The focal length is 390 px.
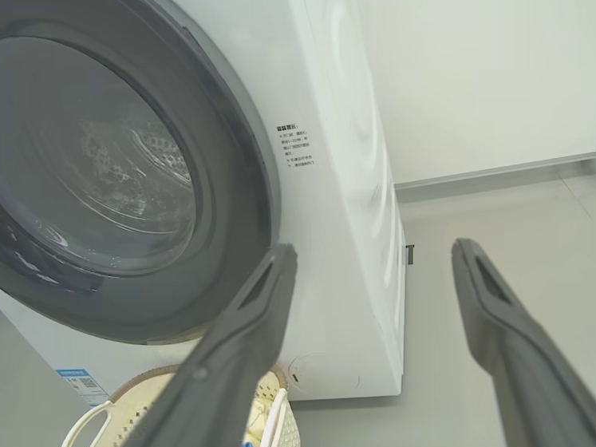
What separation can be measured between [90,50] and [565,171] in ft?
3.712

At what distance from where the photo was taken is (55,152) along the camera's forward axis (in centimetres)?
55.9

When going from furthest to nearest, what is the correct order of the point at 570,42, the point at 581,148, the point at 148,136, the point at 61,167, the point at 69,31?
the point at 581,148, the point at 570,42, the point at 61,167, the point at 148,136, the point at 69,31

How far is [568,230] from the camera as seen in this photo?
0.803 metres

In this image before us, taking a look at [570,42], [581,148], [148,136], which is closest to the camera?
[148,136]

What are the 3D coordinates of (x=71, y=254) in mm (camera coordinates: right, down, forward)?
(-298, 39, 592)

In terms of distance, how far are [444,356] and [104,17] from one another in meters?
0.648

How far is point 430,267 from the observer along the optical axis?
857 millimetres

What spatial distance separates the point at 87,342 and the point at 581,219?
100.1cm

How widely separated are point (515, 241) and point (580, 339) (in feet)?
0.975

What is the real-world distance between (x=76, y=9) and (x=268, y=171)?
21.1 centimetres

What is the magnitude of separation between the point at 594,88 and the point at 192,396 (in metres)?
1.129

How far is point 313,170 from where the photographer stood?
42.0 cm

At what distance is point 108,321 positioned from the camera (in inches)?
22.99

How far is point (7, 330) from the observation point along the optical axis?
1228mm

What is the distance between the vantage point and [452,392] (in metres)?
0.596

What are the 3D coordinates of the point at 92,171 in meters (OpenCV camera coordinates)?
(-0.263, -0.070, 0.569)

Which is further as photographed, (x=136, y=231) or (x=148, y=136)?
(x=136, y=231)

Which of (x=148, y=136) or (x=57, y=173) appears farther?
(x=57, y=173)

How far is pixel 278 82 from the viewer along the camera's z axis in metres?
0.380

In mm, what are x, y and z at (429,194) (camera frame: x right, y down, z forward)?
(391, -87, 1140)

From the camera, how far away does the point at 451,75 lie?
90.5 cm

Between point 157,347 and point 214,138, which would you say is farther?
point 157,347
